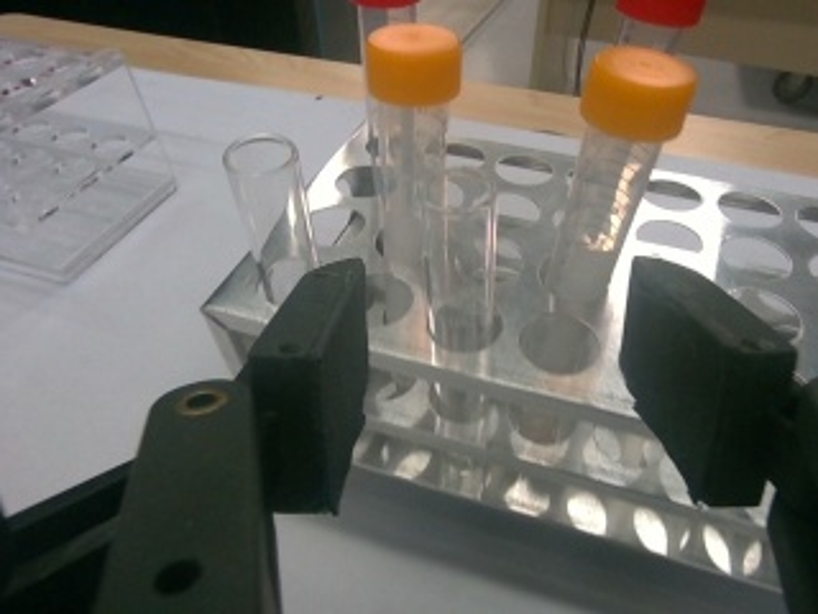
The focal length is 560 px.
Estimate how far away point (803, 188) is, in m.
0.307
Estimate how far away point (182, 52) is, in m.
0.477
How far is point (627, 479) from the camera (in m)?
0.138
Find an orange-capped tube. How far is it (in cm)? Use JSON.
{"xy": [640, 85], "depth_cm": 10.3}
